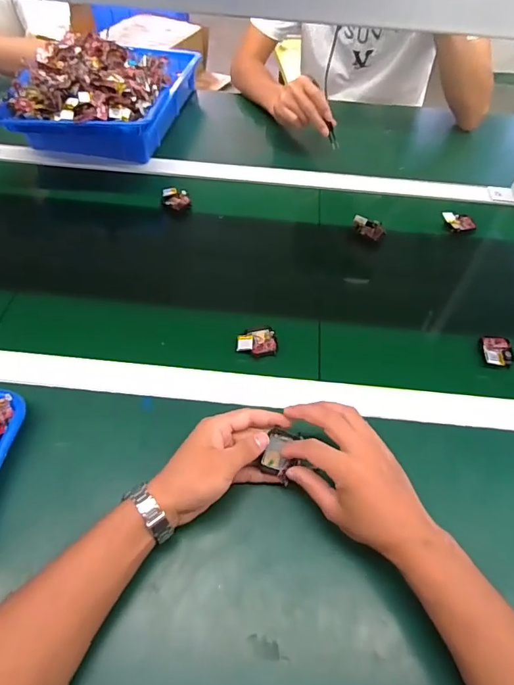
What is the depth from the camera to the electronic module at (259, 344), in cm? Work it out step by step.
Edge pixels: (236, 342), (277, 342)
True span across the line of sight ≈ 5.3 cm
Apparent span = 277 - 236 = 41 px
Focal length ≈ 450 px
Distance = focal length · true span / apparent span = 450 · 5.3 / 41 = 58.2 cm
